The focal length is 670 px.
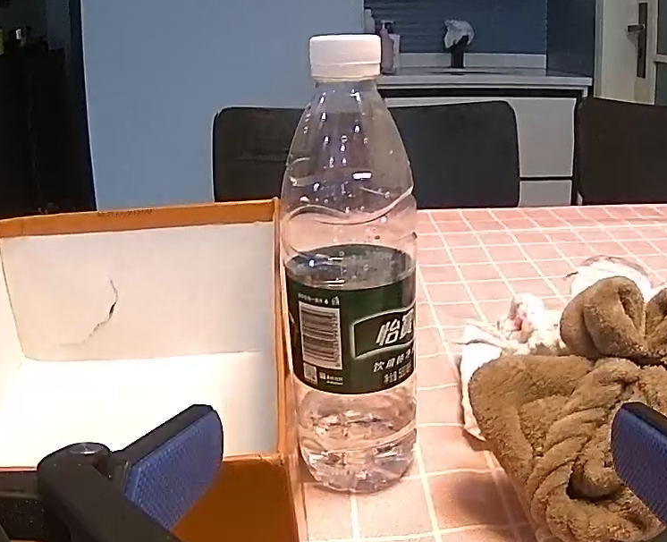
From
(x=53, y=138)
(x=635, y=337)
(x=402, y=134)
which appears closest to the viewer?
(x=635, y=337)

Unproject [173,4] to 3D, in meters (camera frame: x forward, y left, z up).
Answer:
(1.909, 0.511, 0.808)

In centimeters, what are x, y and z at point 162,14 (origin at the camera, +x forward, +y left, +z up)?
(192.0, 54.8, 78.1)

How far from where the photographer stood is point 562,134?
82.86 inches

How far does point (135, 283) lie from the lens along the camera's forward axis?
17.79 inches

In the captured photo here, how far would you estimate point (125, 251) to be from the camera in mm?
444

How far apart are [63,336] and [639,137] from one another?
80.3 cm

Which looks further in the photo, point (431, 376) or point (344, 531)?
point (431, 376)

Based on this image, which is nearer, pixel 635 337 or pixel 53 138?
pixel 635 337

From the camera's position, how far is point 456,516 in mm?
314

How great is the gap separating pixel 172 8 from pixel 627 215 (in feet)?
5.304

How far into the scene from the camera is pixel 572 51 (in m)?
2.231

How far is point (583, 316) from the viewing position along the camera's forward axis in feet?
1.000

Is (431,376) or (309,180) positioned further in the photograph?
(431,376)

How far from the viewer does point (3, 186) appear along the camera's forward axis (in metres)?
2.894

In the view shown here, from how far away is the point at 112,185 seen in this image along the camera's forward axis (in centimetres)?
212.3

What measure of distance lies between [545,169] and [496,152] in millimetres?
1373

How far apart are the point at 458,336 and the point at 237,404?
0.180 metres

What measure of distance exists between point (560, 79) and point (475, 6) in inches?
23.30

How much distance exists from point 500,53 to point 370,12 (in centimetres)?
54.9

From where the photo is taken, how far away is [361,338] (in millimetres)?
303

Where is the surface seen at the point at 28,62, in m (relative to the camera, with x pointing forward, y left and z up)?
(3.127, 1.631, 1.063)

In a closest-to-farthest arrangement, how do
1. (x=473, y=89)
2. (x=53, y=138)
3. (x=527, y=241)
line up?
1. (x=527, y=241)
2. (x=473, y=89)
3. (x=53, y=138)
